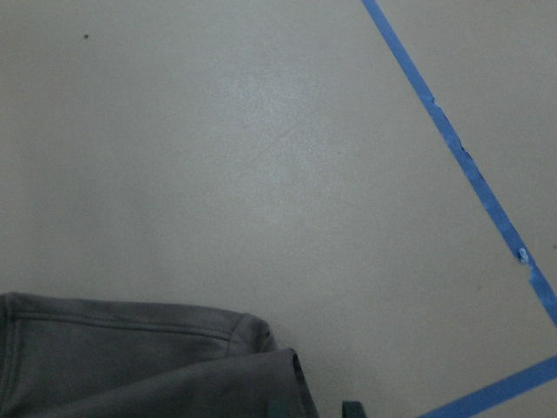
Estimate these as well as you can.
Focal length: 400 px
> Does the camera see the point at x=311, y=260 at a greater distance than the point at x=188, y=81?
No.
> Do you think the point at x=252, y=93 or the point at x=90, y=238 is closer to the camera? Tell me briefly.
That's the point at x=90, y=238.
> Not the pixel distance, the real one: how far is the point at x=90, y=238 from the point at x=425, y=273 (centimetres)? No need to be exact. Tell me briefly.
It comes to 20cm.
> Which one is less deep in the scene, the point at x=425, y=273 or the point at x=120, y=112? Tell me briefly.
The point at x=425, y=273, it seems.
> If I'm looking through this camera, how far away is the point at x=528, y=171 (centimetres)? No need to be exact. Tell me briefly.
26cm from the camera.
